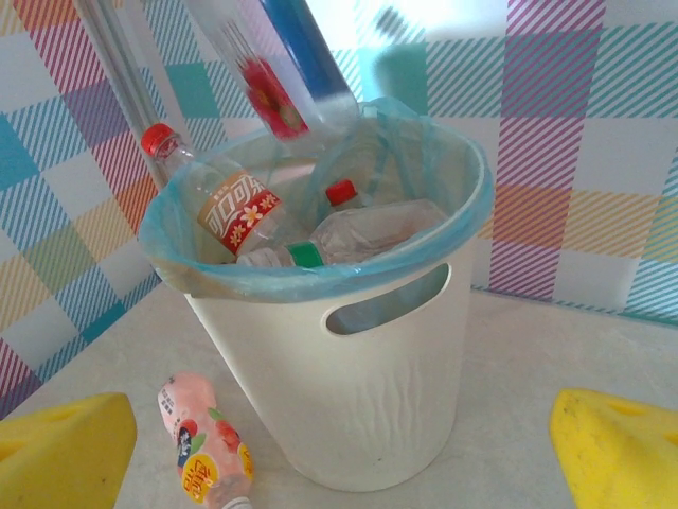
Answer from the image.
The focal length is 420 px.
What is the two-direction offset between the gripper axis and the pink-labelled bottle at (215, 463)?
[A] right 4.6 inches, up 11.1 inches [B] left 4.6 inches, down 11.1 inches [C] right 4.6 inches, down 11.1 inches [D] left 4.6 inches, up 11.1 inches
B
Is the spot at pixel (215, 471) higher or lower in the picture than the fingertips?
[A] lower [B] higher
A
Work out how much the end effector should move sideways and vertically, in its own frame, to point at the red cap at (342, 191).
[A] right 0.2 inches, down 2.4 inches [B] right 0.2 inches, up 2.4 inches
A
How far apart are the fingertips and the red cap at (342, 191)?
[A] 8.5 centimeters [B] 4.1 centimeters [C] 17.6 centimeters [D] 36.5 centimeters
D
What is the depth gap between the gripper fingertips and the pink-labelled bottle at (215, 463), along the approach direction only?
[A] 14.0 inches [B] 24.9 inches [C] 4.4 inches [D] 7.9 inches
D
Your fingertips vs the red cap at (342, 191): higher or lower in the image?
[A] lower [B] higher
A
